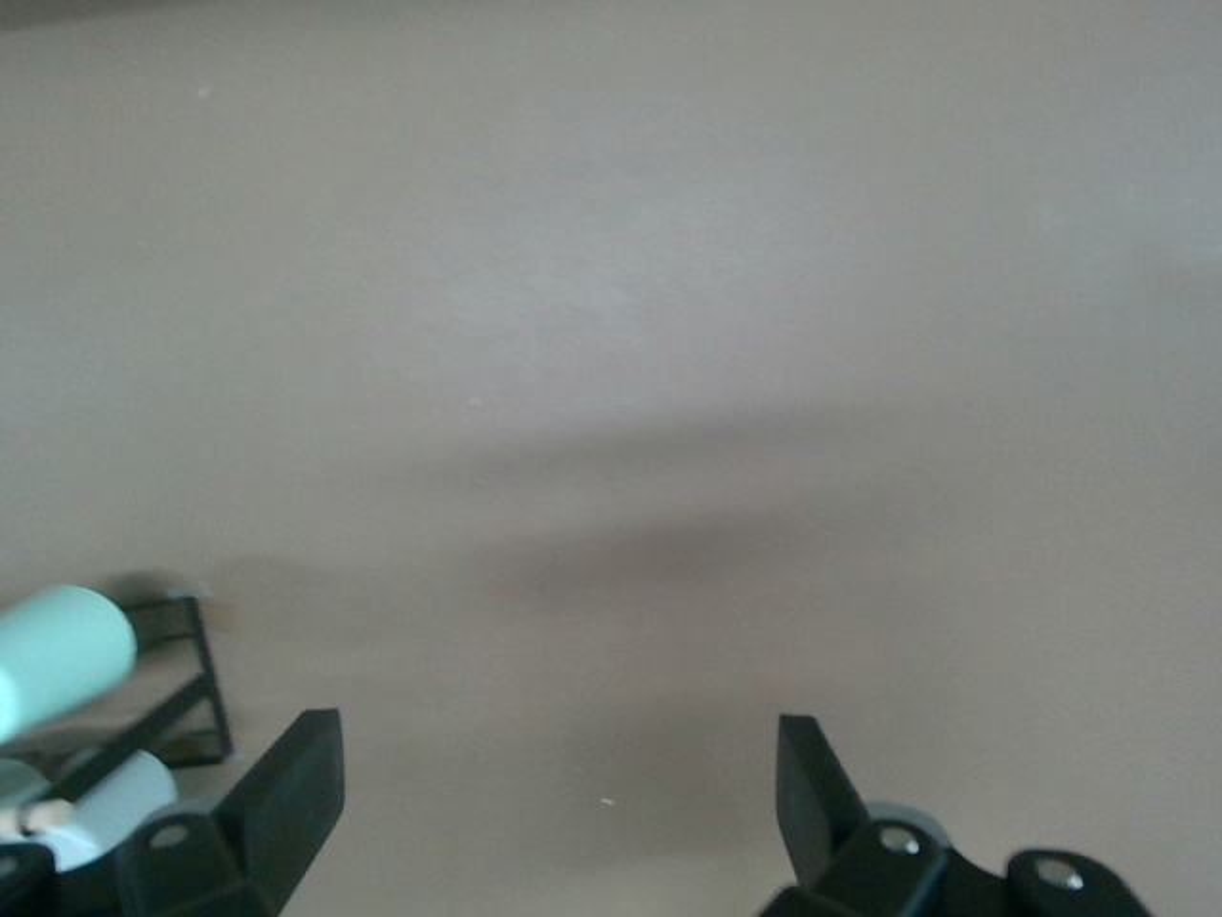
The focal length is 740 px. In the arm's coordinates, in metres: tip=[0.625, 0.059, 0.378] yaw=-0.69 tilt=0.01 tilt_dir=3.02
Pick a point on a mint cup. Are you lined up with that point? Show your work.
Mint cup: at (60, 652)
Going straight down, the gripper lands at: (599, 481)
Error right in the image: about -0.316 m
Error up in the image: about -0.079 m
Image right, in the arm's axes = (cos(yaw), sin(yaw)) = (cos(-0.69), sin(-0.69)) = (0.771, -0.637)
Image up, in the arm's axes = (-sin(yaw), cos(yaw)) = (0.637, 0.771)
Move = error right * image right + error up * image up = -0.316 * (0.771, -0.637) + (-0.079) * (0.637, 0.771) = (-0.294, 0.140) m
Goal = tip + move = (0.625, 0.059) + (-0.294, 0.140) = (0.331, 0.199) m
Length of the move = sqrt((-0.294)^2 + 0.140^2) = 0.326 m
Lined up (within 0.02 m)? 0.326 >= 0.02, so no
